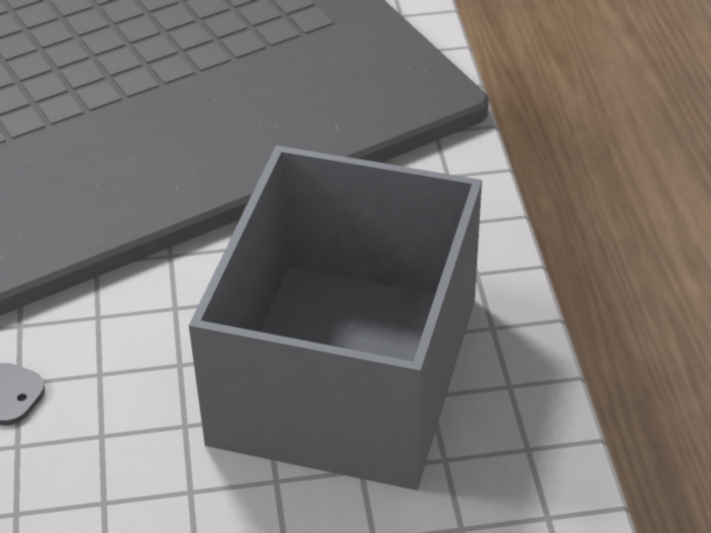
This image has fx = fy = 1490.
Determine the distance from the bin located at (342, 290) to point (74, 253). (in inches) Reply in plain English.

About 4.4 inches, straight-line.

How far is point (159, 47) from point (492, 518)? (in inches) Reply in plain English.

12.0 inches

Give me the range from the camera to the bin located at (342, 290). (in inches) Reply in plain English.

About 24.2 inches from the camera.

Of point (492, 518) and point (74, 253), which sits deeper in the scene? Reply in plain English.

Point (74, 253) is the farther one.

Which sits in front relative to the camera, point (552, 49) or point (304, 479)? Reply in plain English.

Point (304, 479) is closest.

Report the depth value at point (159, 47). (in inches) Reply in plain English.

28.4 inches, roughly.

